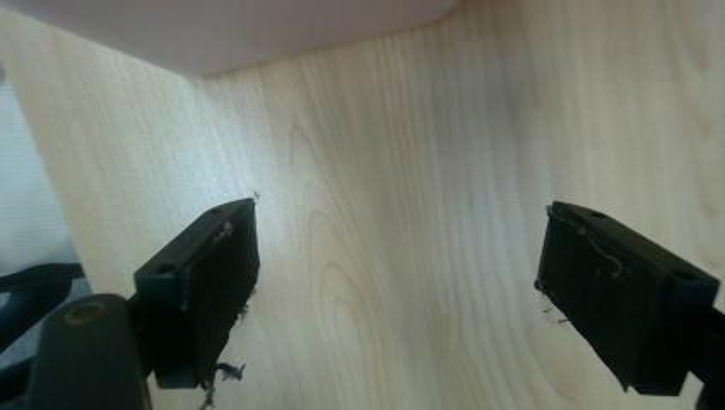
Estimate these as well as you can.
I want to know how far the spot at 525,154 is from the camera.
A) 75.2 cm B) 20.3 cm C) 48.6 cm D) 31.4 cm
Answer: B) 20.3 cm
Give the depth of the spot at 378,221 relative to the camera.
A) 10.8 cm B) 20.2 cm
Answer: B) 20.2 cm
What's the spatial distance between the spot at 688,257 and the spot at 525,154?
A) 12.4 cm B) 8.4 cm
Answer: A) 12.4 cm
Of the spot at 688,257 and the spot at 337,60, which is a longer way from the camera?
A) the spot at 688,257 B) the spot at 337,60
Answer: A) the spot at 688,257
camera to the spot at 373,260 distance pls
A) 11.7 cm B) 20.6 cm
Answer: B) 20.6 cm
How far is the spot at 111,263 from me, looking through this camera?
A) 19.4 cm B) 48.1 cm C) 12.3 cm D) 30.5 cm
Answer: A) 19.4 cm
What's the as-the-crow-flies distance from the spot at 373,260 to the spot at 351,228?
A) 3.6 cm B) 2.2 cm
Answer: B) 2.2 cm
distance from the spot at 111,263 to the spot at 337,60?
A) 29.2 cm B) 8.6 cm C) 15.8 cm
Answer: C) 15.8 cm
